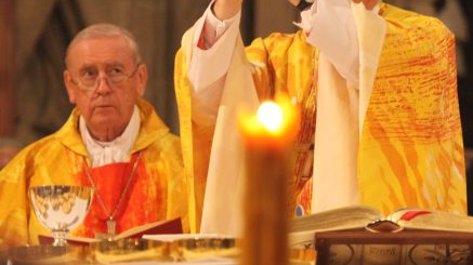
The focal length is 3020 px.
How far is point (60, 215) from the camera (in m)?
8.493
